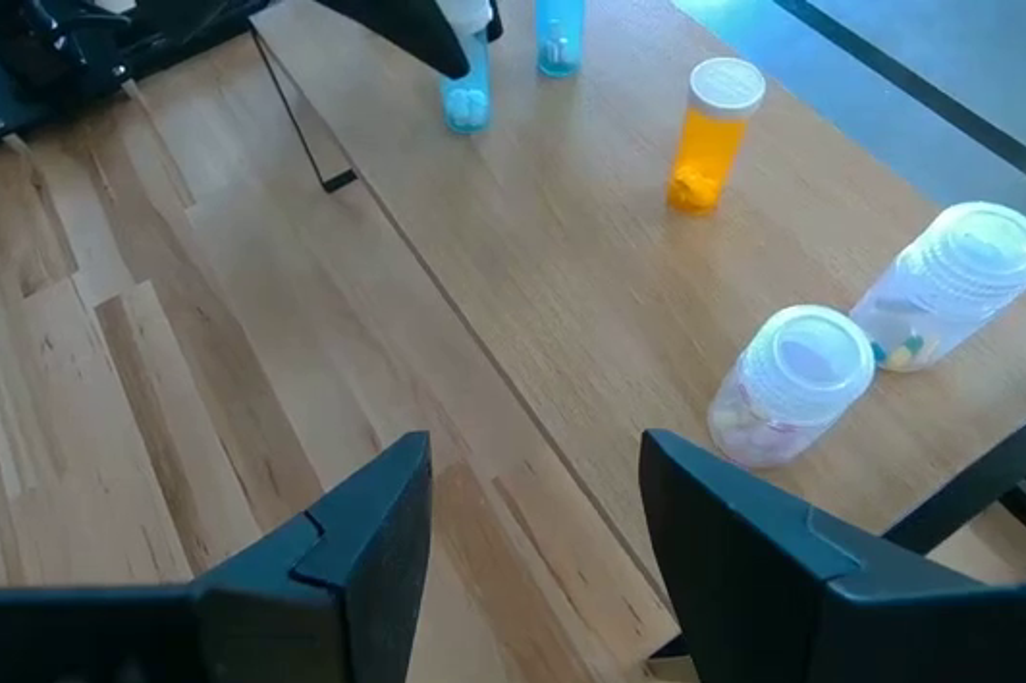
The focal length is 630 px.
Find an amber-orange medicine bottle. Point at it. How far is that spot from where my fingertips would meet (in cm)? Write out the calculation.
Where the fingertips would meet: pixel (548, 454), depth: about 10.9 cm
Amber-orange medicine bottle: pixel (726, 80), depth: about 22.3 cm
Ahead = object depth - fingertip depth = 22.3 - 10.9 = 11.4 cm
Right of the fingertips: about 7.5 cm
Down from the fingertips: about -11.5 cm
Total distance = sqrt(ahead^2 + right^2 + down^2) = sqrt(11.4^2 + 7.5^2 + (-11.5)^2) = 17.8 cm
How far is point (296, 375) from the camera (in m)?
0.417
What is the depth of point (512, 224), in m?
0.278
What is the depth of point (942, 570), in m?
0.062
